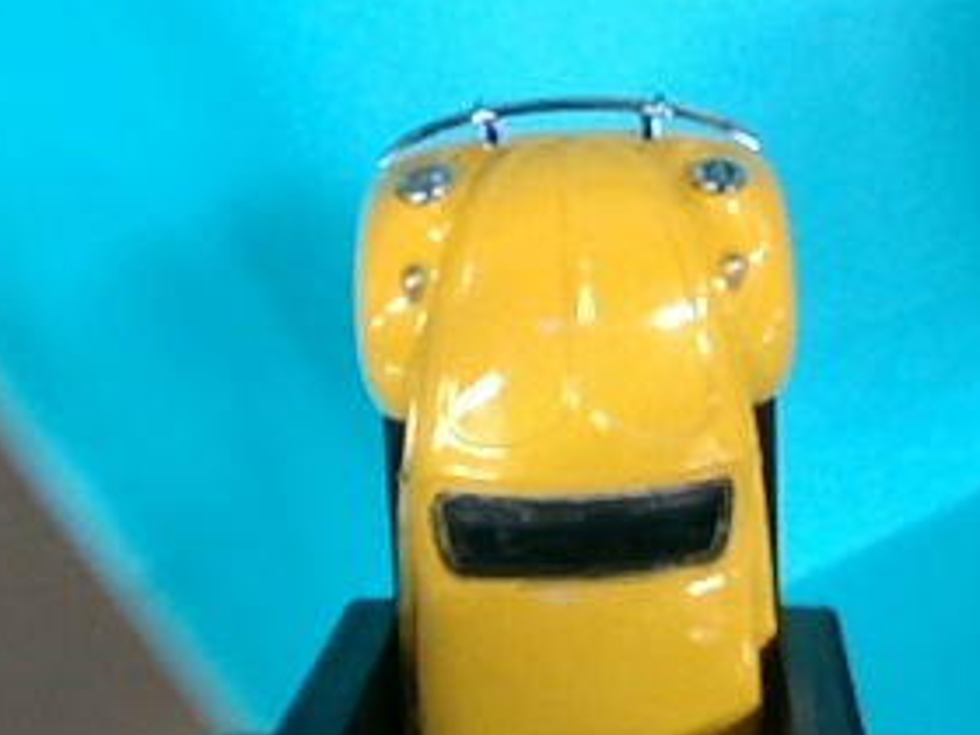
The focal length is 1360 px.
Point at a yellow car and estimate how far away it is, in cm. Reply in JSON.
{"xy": [582, 540], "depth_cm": 13.9}
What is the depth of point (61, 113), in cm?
26.1
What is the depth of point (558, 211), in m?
0.15
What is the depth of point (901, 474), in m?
0.34
